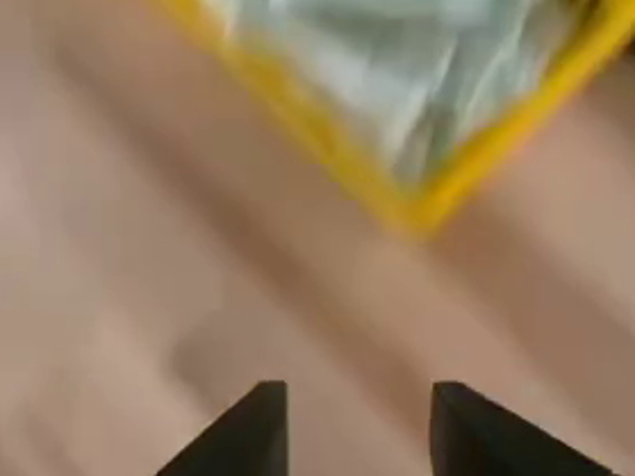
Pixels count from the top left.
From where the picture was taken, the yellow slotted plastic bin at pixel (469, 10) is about 21.6 centimeters away.
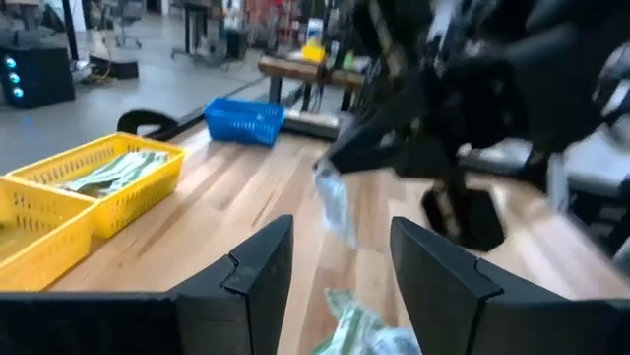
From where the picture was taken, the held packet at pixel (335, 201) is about 18.9 centimeters away.
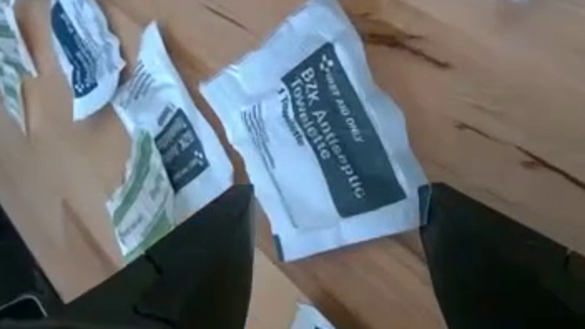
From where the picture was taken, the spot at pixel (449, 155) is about 9.4 centimeters away.
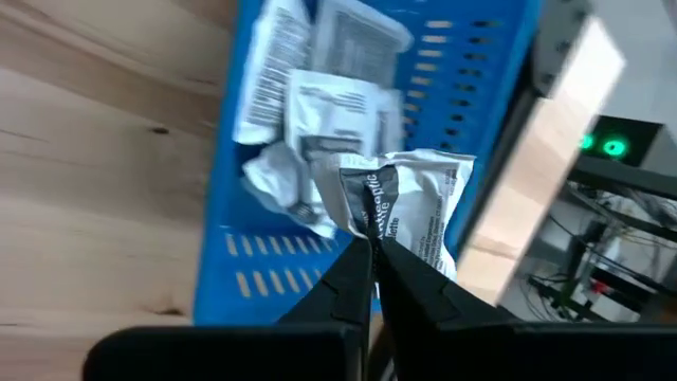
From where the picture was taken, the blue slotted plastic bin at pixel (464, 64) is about 15.6 centimeters away.
